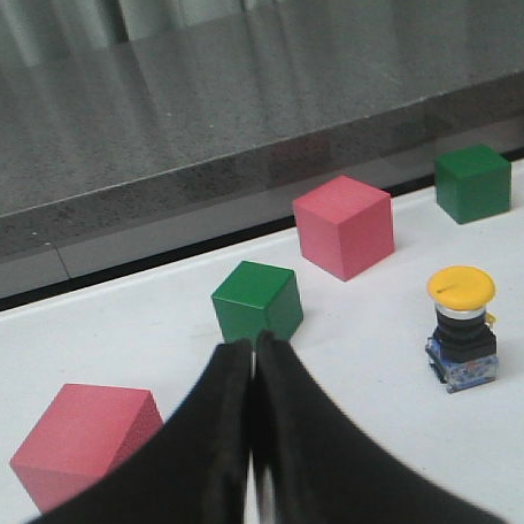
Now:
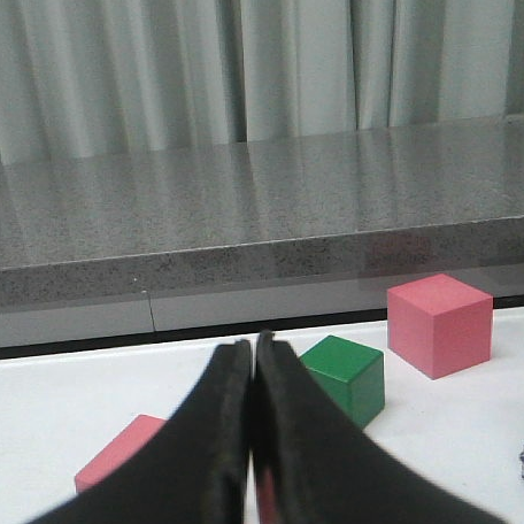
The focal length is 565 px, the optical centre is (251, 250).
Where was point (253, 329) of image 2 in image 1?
[169, 258]
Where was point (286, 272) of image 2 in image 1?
[191, 199]
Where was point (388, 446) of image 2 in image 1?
[310, 356]
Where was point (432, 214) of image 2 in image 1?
[327, 113]
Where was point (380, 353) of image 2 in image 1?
[292, 272]
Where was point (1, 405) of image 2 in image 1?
out of view
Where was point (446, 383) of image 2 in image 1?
[357, 283]
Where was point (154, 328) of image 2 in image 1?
[68, 275]
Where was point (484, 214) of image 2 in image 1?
[376, 107]
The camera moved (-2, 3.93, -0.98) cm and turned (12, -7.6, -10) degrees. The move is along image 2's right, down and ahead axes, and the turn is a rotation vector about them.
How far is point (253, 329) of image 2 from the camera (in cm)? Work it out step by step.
Same point in image 1: (169, 258)
Lens distortion: small
Corrected for the turn = (169, 258) rotated by (-12, 7.6, 10) degrees = (233, 369)
Shift in y = 369 − 329 = 40 px
Pixels from centre = 369 − 250 = 119 px
Depth = (focal length × move down − pixels from centre × move ahead) / shift = (565 × 3.93 − 119 × (-0.98)) / 40 = (2220.45 − (-116.62)) / 40 = 2337.07 / 40 = 58.4 cm
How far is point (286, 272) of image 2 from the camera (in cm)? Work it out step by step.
Same point in image 1: (191, 199)
Lens distortion: small
Corrected for the turn = (191, 199) rotated by (-12, 7.6, 10) degrees = (265, 314)
Shift in y = 314 − 272 = 42 px
Pixels from centre = 314 − 250 = 64 px
Depth = (focal length × move down − pixels from centre × move ahead) / shift = (565 × 3.93 − 64 × (-0.98)) / 42 = (2220.45 − (-62.72)) / 42 = 2283.17 / 42 = 54.4 cm
